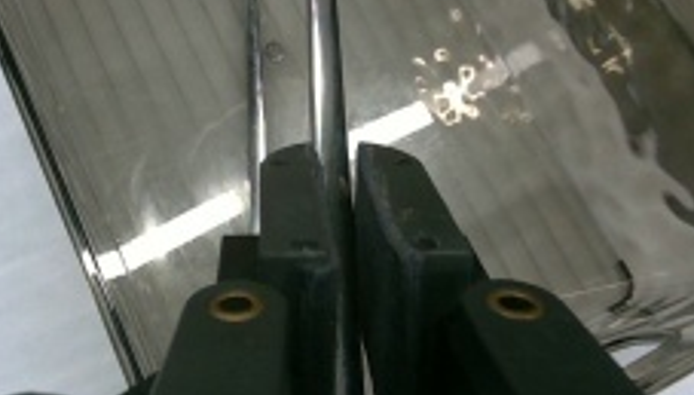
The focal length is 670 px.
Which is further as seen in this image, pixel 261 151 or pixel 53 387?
pixel 261 151

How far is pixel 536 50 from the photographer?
0.731 feet

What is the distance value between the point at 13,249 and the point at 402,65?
0.144m

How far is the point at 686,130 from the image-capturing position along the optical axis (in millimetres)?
181

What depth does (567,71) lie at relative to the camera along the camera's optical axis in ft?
0.699

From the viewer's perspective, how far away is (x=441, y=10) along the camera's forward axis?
245 millimetres

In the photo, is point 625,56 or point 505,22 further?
point 505,22

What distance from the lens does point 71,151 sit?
0.210 m

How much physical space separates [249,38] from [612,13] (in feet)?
0.381

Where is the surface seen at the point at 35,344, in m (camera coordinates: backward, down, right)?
(-0.194, 0.044, -0.094)

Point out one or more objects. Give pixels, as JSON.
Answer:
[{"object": "metal chopstick", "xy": [325, 16]}]

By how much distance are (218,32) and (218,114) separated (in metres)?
0.031

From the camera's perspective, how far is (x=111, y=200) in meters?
0.208

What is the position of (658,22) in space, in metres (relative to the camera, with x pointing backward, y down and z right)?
(-0.173, -0.044, 0.078)

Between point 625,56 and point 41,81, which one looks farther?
point 41,81

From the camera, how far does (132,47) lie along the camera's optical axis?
223 mm

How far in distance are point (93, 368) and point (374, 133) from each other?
4.61 inches

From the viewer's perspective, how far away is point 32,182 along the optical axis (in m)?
0.205
